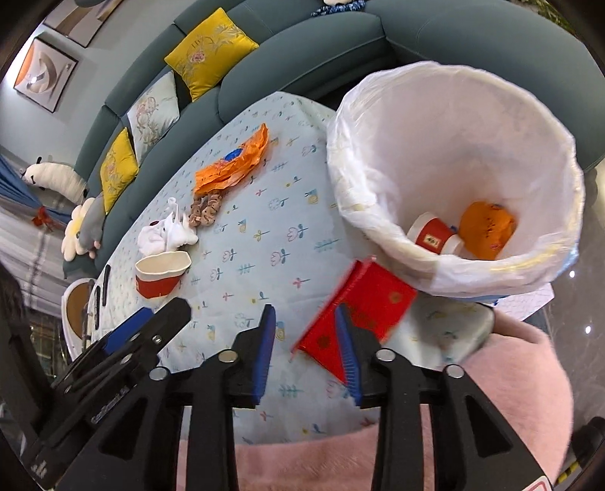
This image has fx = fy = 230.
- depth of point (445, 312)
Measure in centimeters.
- 19.3 cm
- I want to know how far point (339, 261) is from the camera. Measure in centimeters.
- 19.8 cm
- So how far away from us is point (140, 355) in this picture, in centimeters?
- 8.5 cm
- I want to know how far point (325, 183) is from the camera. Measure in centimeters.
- 23.6 cm
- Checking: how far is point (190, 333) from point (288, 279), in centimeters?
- 16.5 cm
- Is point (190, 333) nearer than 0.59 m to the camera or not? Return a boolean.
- True
